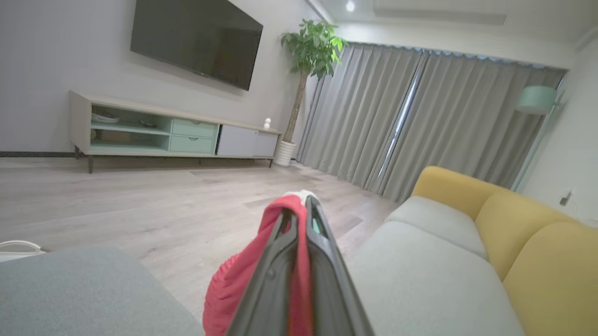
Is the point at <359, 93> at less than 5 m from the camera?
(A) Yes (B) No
A

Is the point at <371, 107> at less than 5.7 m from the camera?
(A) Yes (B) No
A

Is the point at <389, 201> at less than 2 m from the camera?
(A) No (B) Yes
A

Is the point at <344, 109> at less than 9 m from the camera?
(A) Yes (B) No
A

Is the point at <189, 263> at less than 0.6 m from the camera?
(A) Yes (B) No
B

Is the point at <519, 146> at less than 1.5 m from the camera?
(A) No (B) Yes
A

